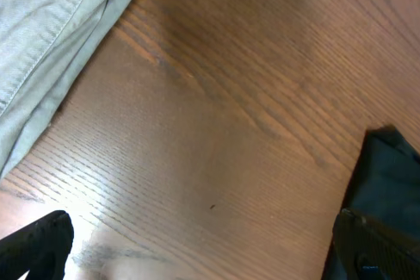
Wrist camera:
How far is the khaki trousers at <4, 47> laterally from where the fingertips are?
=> left: 6 inches
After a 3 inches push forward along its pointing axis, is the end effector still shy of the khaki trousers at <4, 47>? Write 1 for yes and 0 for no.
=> 1
